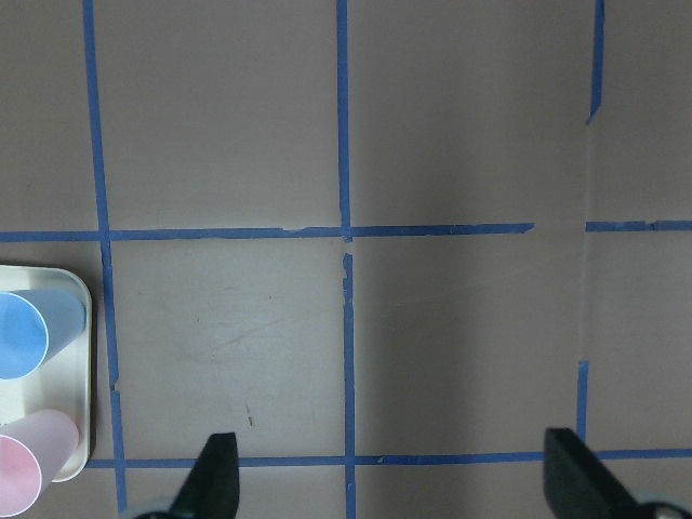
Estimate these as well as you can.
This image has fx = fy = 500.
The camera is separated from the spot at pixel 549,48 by 47.9 cm.
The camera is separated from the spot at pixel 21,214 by 49.5 cm.
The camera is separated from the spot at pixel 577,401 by 52.1 cm.
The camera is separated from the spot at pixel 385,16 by 47.5 cm.
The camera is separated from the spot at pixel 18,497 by 45.5 cm.
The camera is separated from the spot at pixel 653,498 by 53.3 cm.
